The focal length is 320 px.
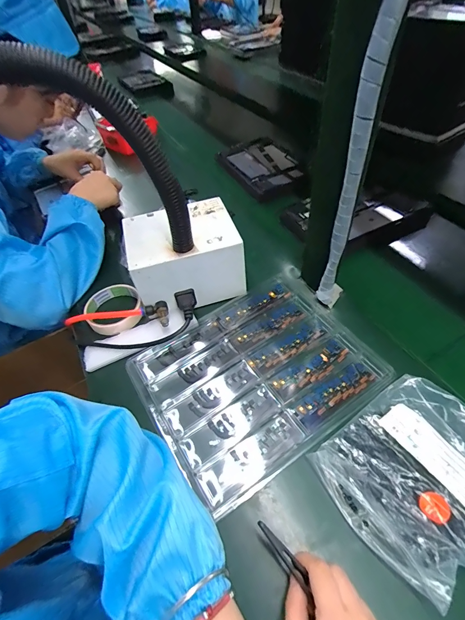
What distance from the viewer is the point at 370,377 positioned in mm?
395

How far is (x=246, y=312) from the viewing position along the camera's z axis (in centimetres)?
48.0

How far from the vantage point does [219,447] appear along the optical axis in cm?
35.1

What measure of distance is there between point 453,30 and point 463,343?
2.026 feet

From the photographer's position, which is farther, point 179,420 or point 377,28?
point 179,420

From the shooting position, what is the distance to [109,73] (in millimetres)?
1605

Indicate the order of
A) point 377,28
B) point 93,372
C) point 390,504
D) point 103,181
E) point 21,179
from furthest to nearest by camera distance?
point 21,179 > point 103,181 > point 93,372 > point 390,504 > point 377,28

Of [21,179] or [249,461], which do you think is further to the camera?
[21,179]

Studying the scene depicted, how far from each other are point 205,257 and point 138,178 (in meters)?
0.512

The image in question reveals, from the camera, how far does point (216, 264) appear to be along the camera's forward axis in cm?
44.3

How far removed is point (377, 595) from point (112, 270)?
0.545 m

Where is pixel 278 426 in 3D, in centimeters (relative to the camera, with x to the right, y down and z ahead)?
(5.3, 13.3, 36.1)

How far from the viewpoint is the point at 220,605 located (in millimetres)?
241

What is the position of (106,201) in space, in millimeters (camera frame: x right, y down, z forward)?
(-255, -219, 641)

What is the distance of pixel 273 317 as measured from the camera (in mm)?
463

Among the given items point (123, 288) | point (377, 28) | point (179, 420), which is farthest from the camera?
point (123, 288)

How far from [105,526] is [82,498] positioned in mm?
44

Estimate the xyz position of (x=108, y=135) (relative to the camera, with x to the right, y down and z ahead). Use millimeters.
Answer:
(-351, -492, 895)

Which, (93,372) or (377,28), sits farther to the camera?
(93,372)

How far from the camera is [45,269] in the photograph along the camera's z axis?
0.491 meters

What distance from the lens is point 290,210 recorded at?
68.0 cm

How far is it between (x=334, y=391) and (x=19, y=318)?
47.9cm

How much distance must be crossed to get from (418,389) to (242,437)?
207 mm
